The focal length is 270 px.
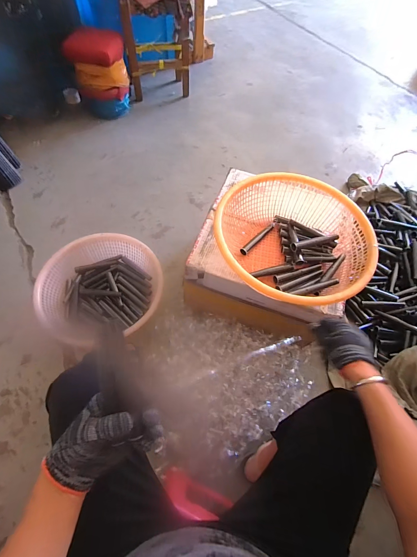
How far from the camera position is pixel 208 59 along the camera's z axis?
1823 mm

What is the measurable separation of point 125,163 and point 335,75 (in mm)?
1600

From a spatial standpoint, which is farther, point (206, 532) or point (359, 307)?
point (359, 307)

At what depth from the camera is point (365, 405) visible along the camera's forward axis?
41.3 cm

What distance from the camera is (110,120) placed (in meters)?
1.488

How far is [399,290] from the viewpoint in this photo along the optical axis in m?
1.011

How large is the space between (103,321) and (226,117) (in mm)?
1370

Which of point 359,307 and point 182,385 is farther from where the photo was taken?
point 359,307

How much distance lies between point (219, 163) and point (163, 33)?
91.5 cm

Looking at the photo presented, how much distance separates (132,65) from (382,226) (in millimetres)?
1514

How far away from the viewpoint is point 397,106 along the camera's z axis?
171.5 centimetres

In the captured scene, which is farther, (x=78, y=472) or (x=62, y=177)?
(x=62, y=177)

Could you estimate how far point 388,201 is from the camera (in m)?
1.313

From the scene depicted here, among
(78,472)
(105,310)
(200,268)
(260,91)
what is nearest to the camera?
(78,472)

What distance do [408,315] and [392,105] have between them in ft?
5.129

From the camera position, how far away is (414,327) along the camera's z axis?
35.67 inches

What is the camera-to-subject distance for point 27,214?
1144mm

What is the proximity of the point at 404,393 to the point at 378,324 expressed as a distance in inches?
9.03

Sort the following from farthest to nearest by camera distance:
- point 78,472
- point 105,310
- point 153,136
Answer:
1. point 153,136
2. point 105,310
3. point 78,472

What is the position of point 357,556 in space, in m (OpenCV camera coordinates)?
(0.380, 0.706, 0.673)

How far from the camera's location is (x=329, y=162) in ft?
4.698

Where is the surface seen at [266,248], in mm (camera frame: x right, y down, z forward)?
(171, -90, 784)

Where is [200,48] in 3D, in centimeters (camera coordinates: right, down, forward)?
(-5.4, -150.1, 173.1)
